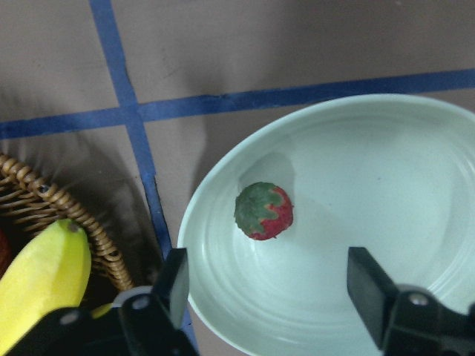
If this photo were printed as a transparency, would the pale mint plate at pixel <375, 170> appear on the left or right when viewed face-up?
Right.
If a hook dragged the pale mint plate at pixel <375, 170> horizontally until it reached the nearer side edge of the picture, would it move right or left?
Right.
